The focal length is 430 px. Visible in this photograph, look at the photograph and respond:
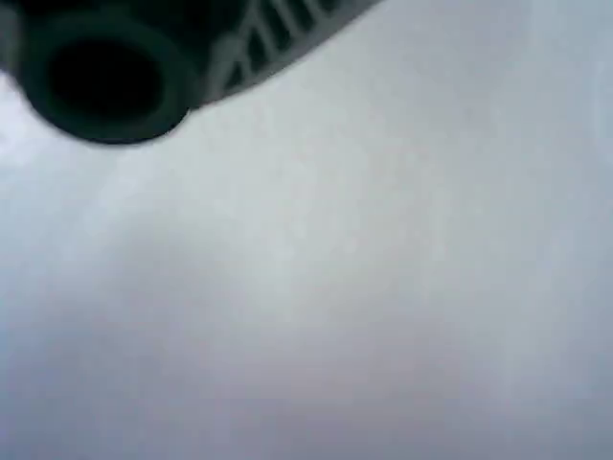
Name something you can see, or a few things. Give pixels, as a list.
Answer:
- black sleeve (106, 80)

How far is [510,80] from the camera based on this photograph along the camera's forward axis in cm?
14.4

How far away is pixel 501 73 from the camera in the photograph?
0.14m
